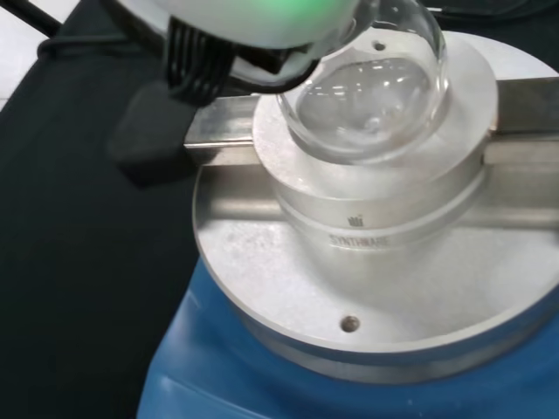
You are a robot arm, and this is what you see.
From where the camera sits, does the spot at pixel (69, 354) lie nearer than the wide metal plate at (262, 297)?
nope
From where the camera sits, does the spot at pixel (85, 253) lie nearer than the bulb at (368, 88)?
nope
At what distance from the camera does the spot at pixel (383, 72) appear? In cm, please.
16.3 centimetres
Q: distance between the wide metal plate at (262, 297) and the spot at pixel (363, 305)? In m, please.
0.034 metres
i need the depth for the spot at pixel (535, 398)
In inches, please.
6.7 inches
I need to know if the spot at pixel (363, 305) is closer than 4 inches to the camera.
nope
